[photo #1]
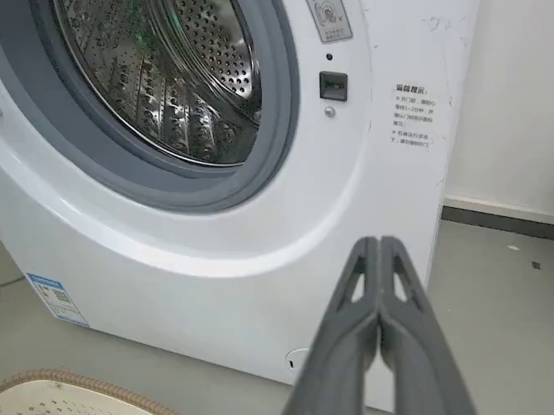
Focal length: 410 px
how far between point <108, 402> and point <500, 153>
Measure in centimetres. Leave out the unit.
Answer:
79.0
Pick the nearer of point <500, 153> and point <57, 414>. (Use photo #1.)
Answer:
point <57, 414>
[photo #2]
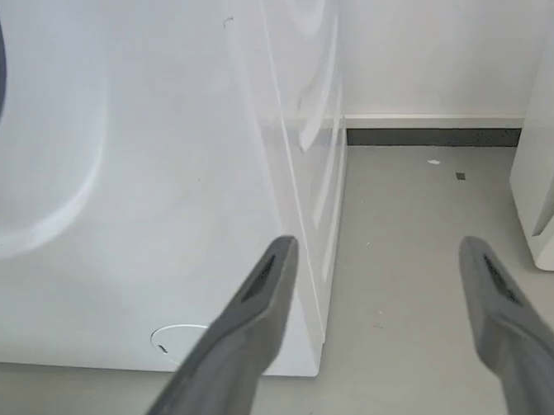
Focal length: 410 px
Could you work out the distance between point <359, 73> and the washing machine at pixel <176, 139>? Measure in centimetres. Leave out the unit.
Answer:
57.6
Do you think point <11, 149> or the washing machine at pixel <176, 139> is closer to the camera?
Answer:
washing machine at pixel <176, 139>
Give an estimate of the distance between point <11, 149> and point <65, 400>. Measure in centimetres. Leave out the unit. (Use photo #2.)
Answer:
35.9
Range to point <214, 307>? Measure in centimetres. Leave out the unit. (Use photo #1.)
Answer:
55.8
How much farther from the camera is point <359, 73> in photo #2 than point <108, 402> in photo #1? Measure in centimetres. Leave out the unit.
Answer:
23.7
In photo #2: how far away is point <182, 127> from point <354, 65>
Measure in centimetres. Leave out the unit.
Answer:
57.1
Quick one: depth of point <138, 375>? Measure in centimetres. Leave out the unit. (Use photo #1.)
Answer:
69.8
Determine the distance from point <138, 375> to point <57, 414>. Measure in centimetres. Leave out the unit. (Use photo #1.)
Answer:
14.0
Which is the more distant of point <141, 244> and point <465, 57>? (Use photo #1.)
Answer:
point <141, 244>
